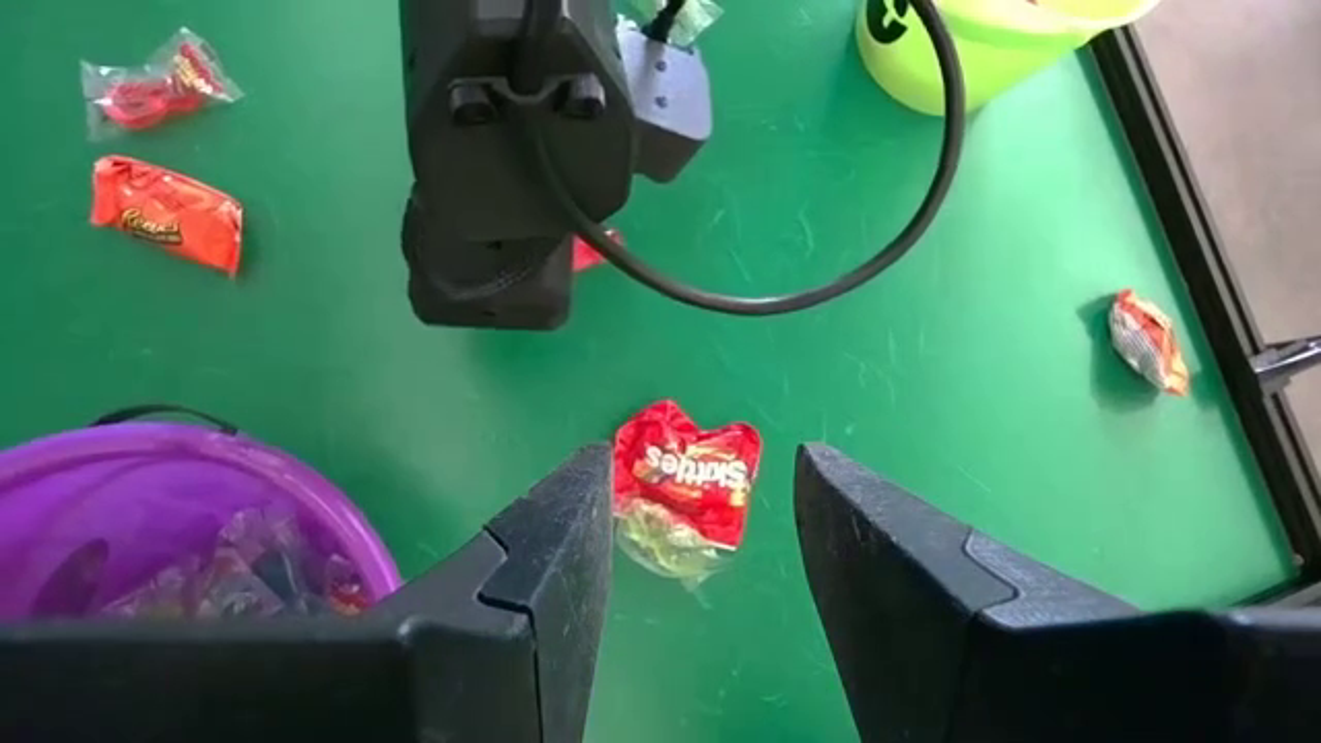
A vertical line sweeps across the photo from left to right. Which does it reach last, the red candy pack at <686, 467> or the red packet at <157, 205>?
The red candy pack.
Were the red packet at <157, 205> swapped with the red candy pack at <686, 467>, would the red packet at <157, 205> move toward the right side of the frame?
Yes.
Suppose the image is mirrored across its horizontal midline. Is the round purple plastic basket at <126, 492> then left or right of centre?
Left.
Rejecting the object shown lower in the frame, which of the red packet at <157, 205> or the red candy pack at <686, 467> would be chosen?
The red packet.
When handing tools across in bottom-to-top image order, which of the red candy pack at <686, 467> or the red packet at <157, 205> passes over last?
The red packet.
